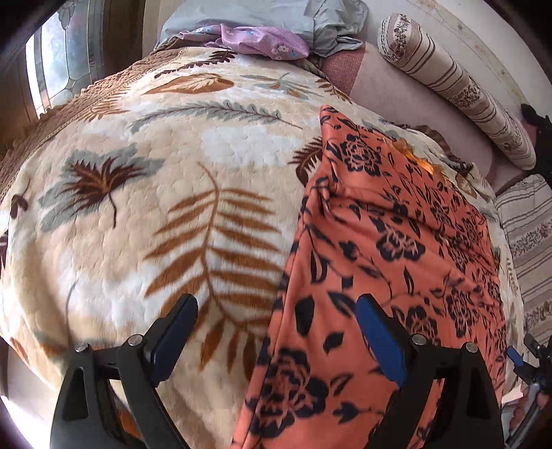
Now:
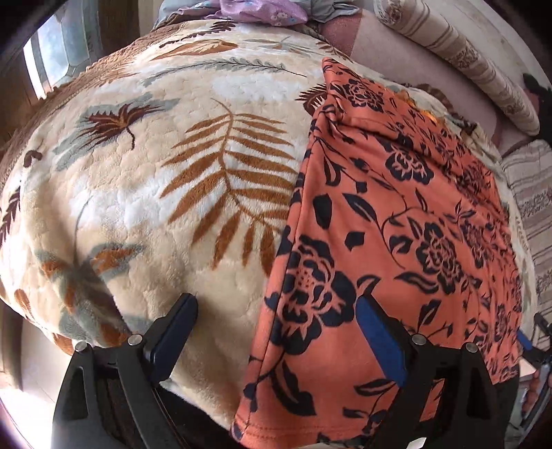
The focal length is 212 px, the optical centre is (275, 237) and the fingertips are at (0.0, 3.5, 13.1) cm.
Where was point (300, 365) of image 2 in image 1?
[275, 445]
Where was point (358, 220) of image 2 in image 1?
[339, 318]
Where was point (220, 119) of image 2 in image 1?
[205, 197]
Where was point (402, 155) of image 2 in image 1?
[395, 234]
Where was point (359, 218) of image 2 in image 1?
[341, 316]
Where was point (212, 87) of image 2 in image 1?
[200, 145]
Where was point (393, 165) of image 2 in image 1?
[383, 245]
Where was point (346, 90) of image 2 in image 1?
[343, 150]
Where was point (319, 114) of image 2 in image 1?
[312, 190]
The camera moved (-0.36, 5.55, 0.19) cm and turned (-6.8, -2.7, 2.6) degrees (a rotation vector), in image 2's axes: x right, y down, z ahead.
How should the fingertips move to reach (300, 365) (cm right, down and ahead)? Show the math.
In image 1: (275, 445)
Lens distortion: too large to triangulate
Estimated depth ~ 10.4 cm
Right of the camera ~ 1.4 cm
Down from the camera ~ 7.2 cm
From the fingertips = (right, down, depth) - fingertips = (1.4, 7.2, 10.4) - (0.0, 3.5, 13.1) = (1.4, 3.7, -2.7) cm
Between the fingers? no
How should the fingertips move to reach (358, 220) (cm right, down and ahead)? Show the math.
In image 1: (339, 318)
Lens distortion: too large to triangulate
Estimated depth ~ 15.1 cm
Right of the camera ~ 6.3 cm
Down from the camera ~ -1.3 cm
From the fingertips = (right, down, depth) - fingertips = (6.3, -1.3, 15.1) - (0.0, 3.5, 13.1) = (6.3, -4.8, 2.0) cm
Between the fingers? no
